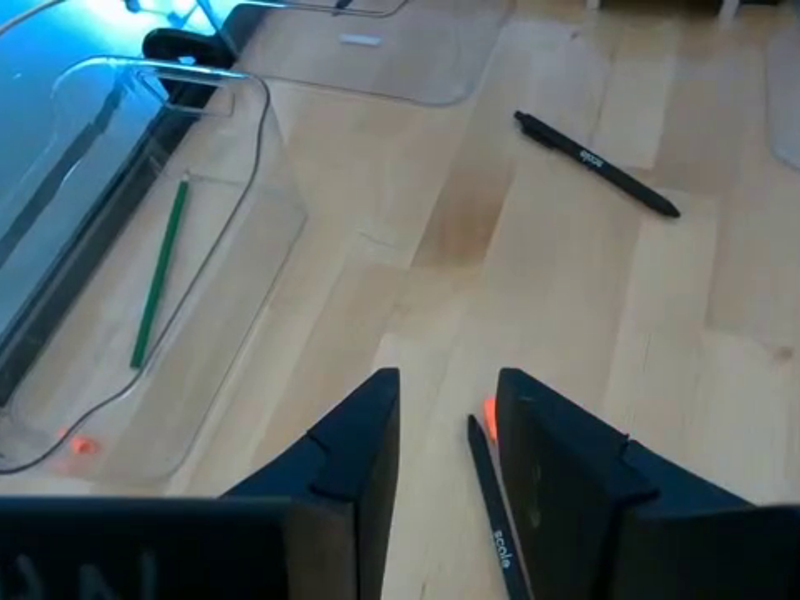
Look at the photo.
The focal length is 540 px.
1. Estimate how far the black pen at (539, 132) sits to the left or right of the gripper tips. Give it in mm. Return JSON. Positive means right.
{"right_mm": 92}
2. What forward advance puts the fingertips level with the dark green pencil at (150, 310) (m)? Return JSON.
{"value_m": 0.270}
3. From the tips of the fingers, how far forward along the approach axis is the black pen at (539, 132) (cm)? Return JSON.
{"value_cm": 32.8}
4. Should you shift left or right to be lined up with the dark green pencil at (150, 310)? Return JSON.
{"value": "left"}
